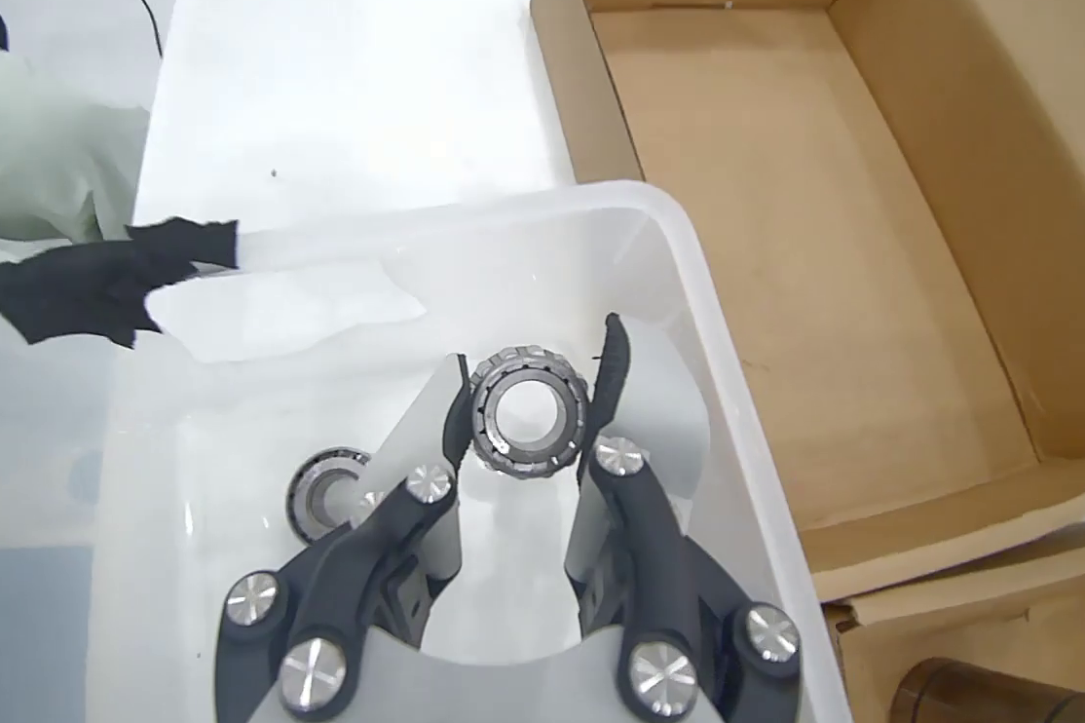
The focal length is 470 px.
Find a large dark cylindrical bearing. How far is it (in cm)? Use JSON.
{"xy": [535, 459], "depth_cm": 11.6}
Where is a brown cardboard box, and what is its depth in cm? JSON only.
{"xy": [902, 155], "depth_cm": 25.0}
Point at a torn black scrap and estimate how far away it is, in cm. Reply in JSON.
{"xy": [84, 287], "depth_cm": 11.0}
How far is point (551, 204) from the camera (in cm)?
12.3
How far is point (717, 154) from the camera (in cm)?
24.2
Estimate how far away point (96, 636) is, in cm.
16.4
